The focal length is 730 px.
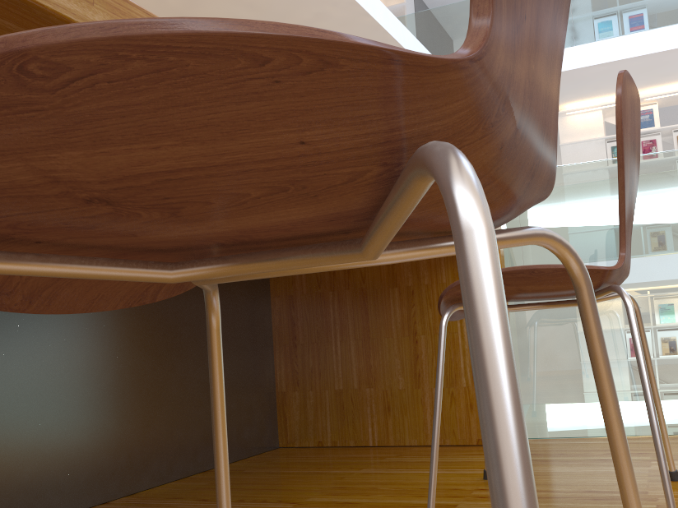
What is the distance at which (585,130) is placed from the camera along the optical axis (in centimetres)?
796

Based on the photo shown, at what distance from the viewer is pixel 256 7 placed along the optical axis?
5683 millimetres

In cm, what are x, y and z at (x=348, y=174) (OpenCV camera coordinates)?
(0, -3, 28)

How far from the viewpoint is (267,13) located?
577cm

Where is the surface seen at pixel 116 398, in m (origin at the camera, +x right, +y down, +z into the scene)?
(-0.49, 0.32, 1.60)

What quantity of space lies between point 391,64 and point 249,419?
1947 mm

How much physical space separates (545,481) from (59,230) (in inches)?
51.1

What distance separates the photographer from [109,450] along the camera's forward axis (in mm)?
1566

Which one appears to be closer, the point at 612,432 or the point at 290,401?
the point at 612,432

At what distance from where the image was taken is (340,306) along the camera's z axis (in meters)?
2.18

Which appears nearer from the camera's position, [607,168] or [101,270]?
[101,270]

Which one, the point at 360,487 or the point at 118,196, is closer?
the point at 118,196

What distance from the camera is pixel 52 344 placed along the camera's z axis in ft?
4.78

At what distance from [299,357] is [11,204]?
1.93m

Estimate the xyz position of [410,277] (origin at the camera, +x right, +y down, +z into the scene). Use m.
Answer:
(0.20, 0.07, 2.09)

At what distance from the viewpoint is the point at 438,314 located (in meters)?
2.05

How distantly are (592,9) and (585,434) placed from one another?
236 inches

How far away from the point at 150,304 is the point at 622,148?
113 cm

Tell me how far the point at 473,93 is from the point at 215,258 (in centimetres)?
19

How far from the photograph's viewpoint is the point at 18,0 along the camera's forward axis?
537mm

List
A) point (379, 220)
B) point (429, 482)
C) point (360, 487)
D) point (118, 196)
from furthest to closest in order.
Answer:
point (360, 487) → point (429, 482) → point (379, 220) → point (118, 196)

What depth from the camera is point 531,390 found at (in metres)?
2.04

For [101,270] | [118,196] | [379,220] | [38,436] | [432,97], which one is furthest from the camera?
[38,436]
